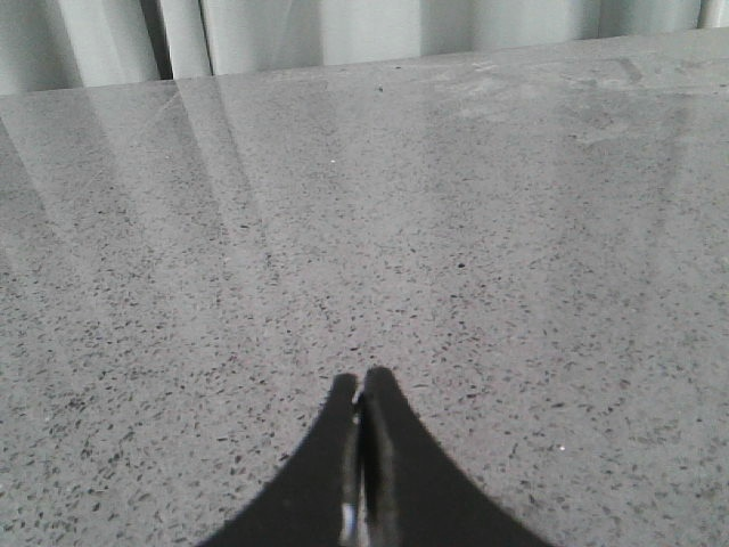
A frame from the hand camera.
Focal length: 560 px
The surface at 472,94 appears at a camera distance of 48.4 cm.
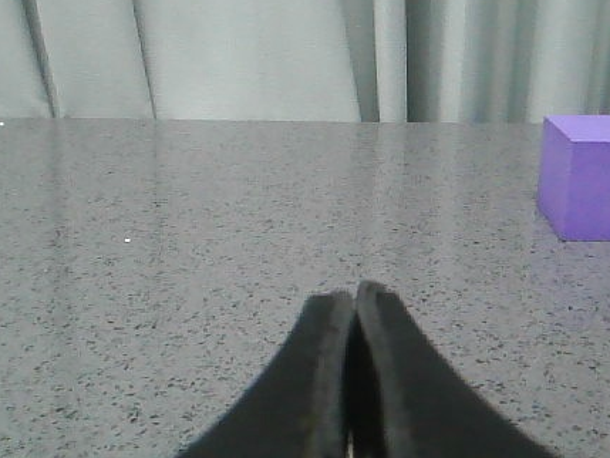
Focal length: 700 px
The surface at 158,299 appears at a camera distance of 34.6 cm.
